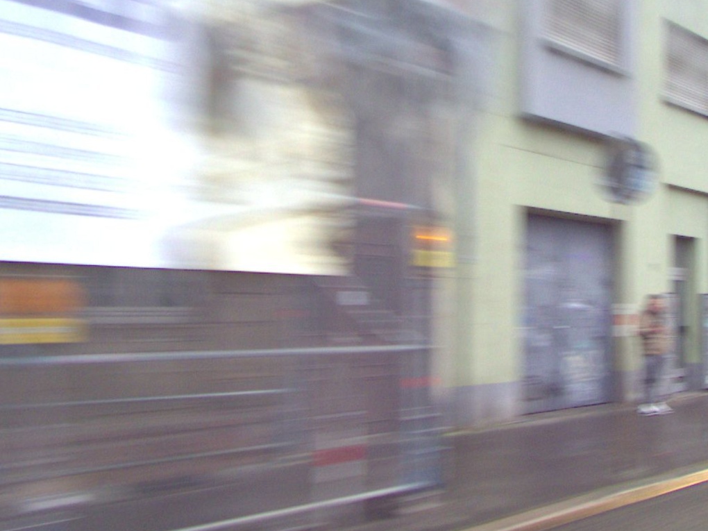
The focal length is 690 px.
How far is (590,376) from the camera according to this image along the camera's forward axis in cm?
1011

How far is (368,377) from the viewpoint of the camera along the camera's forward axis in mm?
7999

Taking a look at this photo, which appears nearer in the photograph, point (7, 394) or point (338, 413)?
point (7, 394)

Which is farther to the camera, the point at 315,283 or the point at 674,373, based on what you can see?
the point at 674,373

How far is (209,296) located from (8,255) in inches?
122

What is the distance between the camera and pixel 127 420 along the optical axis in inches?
245

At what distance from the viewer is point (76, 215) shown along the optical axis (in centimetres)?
385

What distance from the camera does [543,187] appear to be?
30.4 ft

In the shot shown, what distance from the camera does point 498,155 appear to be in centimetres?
886

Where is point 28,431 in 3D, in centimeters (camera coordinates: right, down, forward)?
(-255, 128, 580)

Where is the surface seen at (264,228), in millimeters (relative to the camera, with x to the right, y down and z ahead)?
(-537, -218, 4408)

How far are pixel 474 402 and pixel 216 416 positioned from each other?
3363mm

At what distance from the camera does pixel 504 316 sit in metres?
8.79

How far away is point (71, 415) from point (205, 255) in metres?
2.62

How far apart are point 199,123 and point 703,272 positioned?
34.4ft

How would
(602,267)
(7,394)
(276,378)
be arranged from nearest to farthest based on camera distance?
(7,394)
(276,378)
(602,267)

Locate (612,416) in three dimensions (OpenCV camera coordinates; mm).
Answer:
(3529, 1979, 8967)

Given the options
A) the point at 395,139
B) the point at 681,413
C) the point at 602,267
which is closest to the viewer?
the point at 395,139

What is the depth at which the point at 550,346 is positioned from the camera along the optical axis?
9646mm

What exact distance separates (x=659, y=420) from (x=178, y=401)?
6.09 meters

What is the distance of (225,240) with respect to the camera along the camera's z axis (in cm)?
425

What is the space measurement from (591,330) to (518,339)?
1904 millimetres

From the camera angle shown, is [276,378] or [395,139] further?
[276,378]
